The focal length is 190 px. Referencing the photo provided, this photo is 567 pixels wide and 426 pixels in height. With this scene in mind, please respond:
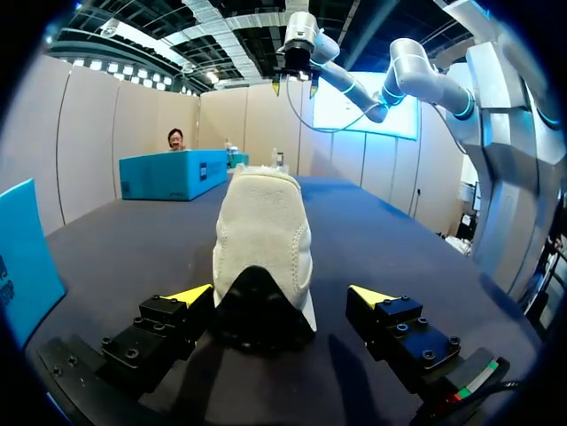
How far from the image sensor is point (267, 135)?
2.285m

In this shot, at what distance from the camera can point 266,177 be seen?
95 millimetres

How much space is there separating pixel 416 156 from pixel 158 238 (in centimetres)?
270.0

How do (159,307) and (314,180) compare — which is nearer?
(159,307)

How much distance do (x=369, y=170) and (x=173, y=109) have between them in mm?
2807

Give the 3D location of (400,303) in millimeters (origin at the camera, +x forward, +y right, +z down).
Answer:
(66, 54, 39)

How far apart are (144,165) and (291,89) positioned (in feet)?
7.339

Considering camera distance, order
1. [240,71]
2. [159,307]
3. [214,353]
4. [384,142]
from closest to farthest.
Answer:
[159,307] < [214,353] < [384,142] < [240,71]

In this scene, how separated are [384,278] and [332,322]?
0.106 metres

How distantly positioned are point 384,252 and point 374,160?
212.5 centimetres

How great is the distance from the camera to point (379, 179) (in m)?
2.054

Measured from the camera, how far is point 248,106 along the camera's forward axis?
2.213 meters

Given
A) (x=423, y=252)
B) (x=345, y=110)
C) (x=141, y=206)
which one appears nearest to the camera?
(x=423, y=252)

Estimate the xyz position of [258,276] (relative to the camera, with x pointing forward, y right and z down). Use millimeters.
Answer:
(92, -12, 30)

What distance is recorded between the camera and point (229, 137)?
2.422 meters

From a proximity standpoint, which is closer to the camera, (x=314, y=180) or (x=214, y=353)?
(x=214, y=353)

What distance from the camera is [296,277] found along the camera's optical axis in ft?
0.323

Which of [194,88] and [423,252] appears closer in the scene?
[423,252]

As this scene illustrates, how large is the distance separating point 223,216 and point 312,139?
2305mm

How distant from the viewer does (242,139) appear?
93.98 inches

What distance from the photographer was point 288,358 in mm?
110

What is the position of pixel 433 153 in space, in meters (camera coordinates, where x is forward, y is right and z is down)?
(1.786, 2.041, -0.863)

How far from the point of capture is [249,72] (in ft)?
12.844
